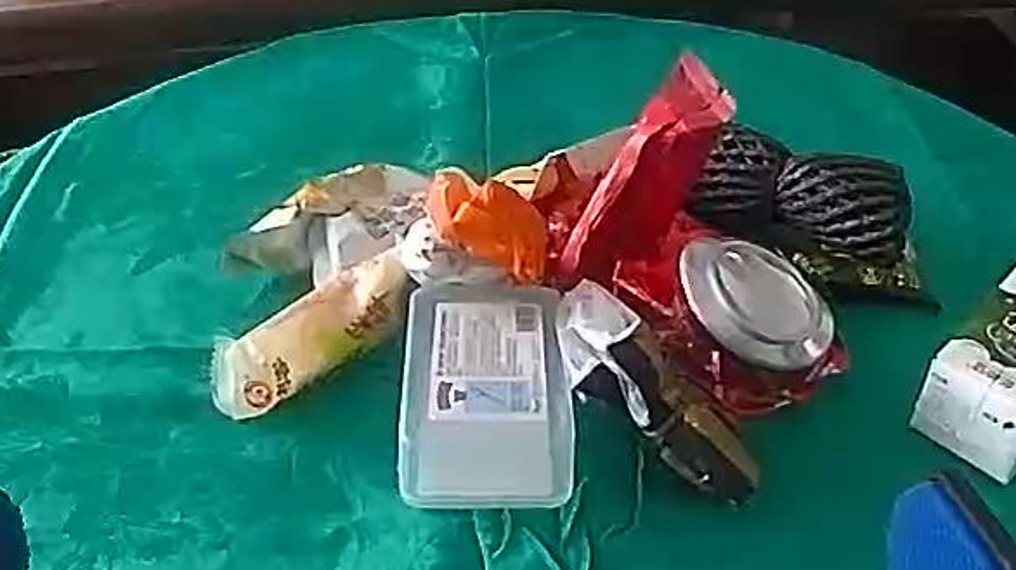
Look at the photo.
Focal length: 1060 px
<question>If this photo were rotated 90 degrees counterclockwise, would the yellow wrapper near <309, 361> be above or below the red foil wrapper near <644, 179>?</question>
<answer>below</answer>
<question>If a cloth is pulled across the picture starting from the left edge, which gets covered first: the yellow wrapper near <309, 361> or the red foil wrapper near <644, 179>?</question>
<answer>the yellow wrapper</answer>
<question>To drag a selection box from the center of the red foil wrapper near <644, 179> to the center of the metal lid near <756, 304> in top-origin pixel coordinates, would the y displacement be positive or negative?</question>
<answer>positive</answer>
